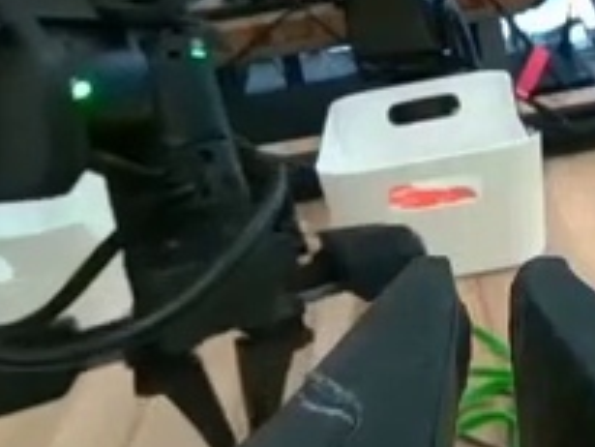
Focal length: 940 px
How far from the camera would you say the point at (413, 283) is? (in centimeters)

~9.8 centimeters

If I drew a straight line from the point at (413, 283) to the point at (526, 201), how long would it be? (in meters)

~0.467 meters

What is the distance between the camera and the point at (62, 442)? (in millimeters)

~510 millimeters

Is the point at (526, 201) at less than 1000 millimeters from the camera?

yep

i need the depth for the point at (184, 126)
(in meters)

~0.348 meters

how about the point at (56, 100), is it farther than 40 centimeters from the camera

nope

